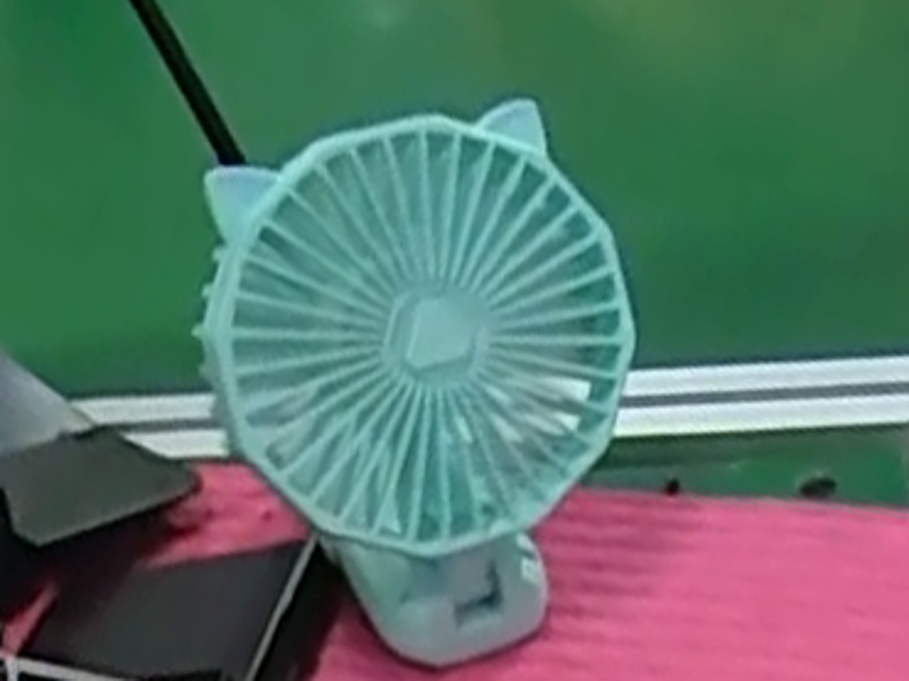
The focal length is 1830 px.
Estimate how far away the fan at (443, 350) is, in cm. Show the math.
Endpoints: (422, 114), (422, 666)
Physical span ≈ 13.3 cm
Apparent span = 666 − 114 = 552 px
Distance from the camera = focal length × physical span ÷ apparent span = 1830 × 13.3 ÷ 552 = 44.1 cm
